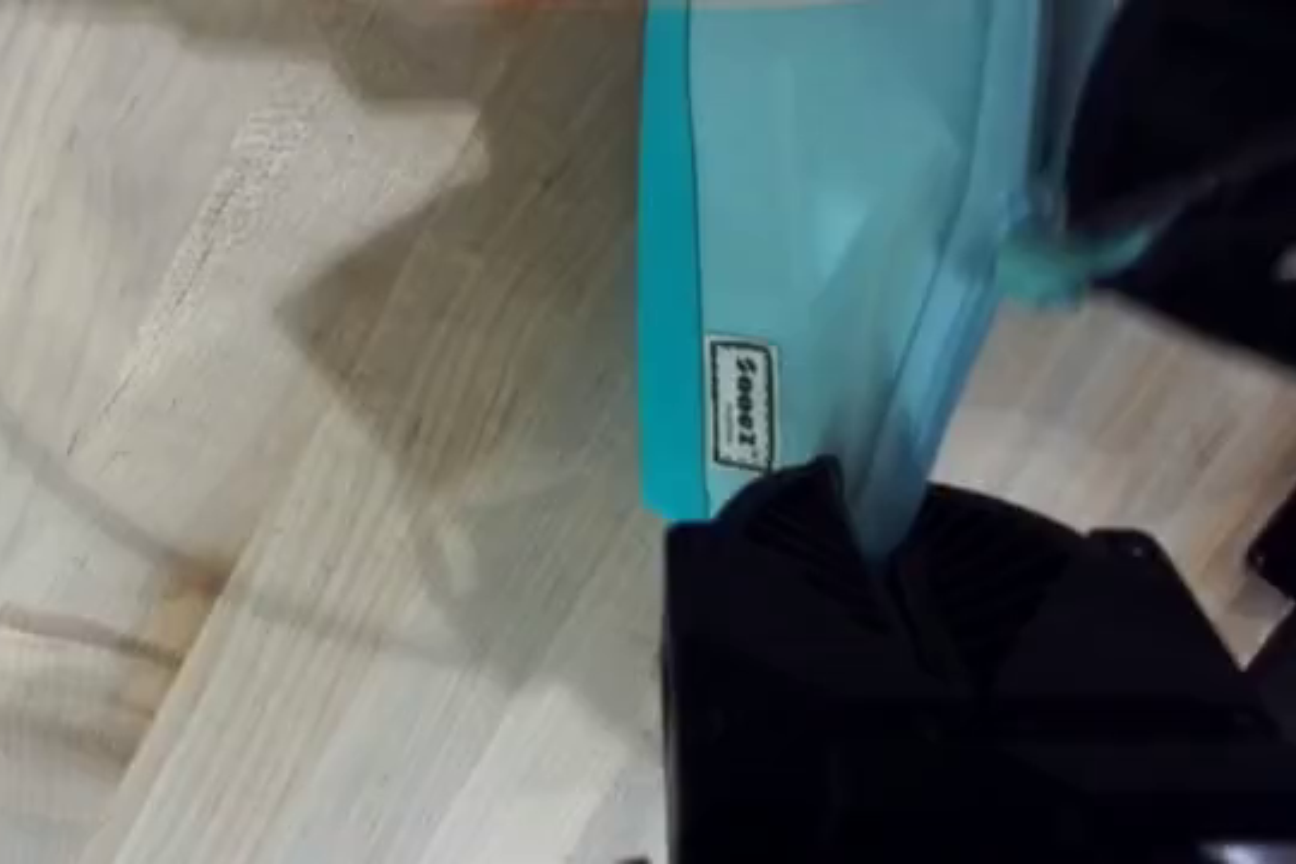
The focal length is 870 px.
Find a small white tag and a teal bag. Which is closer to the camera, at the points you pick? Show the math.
Small white tag: pixel (740, 358), depth ≈ 20.0 cm
Teal bag: pixel (848, 121), depth ≈ 17.4 cm
Comparison: 17.4 < 20.0
Closer: teal bag
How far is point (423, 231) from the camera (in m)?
0.225
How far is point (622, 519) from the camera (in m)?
0.263
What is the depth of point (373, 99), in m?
0.214
